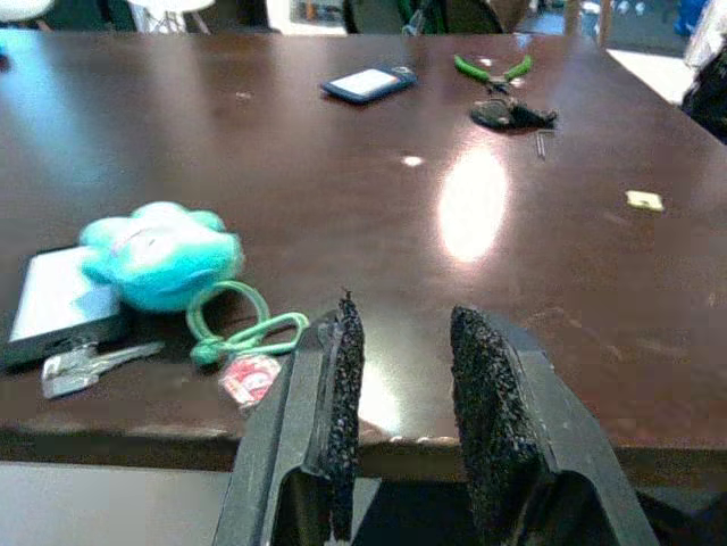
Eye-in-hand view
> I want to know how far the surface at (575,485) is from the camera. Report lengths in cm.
Roughly 6.5 centimeters
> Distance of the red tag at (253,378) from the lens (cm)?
Roughly 20.8 centimeters
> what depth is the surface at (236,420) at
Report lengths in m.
Roughly 0.194 meters
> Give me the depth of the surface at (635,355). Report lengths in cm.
Roughly 22.4 centimeters
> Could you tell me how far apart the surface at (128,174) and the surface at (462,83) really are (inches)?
Roughly 17.1 inches
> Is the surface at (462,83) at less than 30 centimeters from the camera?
Nope
